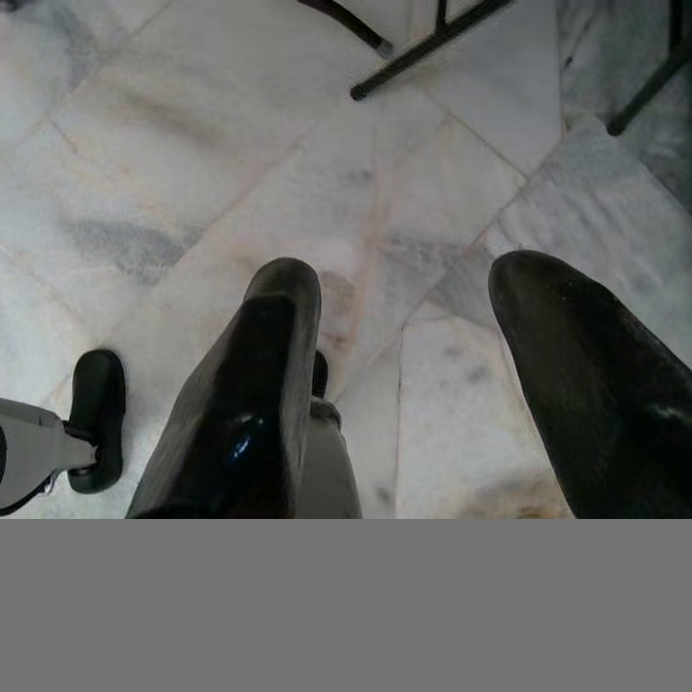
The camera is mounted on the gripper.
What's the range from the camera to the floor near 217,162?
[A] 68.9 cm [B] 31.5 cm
[A] 68.9 cm
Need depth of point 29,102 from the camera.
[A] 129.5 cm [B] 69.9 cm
[B] 69.9 cm
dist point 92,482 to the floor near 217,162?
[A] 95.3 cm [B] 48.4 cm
[B] 48.4 cm
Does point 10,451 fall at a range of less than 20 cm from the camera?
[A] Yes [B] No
[B] No
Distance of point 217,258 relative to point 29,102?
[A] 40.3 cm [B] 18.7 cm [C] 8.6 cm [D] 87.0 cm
[A] 40.3 cm
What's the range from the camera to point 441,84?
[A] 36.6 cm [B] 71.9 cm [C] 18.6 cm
[B] 71.9 cm
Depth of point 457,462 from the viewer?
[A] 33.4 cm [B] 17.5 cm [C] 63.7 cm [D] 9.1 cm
[C] 63.7 cm
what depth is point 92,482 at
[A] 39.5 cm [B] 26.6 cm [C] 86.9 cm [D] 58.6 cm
[D] 58.6 cm
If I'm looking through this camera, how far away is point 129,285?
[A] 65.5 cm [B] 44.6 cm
[A] 65.5 cm
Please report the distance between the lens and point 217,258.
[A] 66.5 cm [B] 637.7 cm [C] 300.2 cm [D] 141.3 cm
[A] 66.5 cm
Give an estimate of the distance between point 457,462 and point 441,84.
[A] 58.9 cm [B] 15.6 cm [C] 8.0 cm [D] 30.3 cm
[A] 58.9 cm
